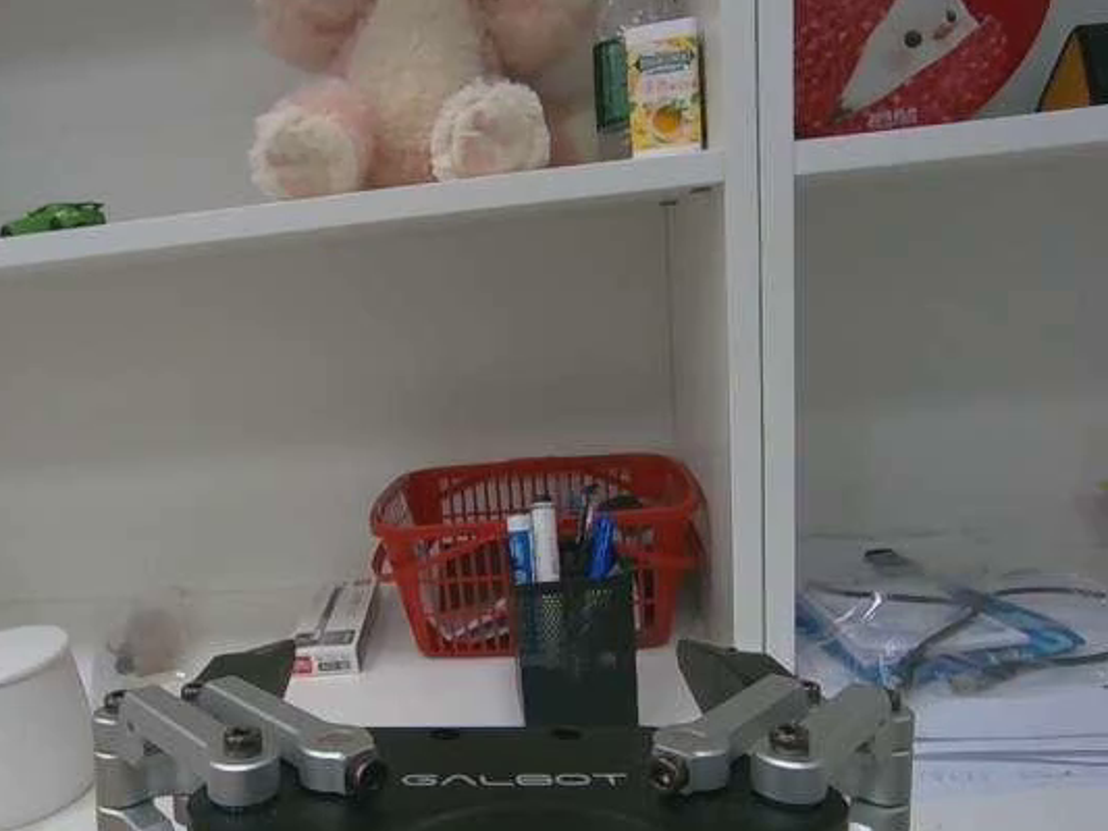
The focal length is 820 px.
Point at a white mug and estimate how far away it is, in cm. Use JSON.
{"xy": [15, 717], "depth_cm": 47.7}
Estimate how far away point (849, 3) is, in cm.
56.7
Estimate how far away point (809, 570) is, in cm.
64.7
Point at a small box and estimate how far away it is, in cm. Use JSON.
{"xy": [333, 628], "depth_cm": 66.2}
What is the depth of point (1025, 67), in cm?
62.6
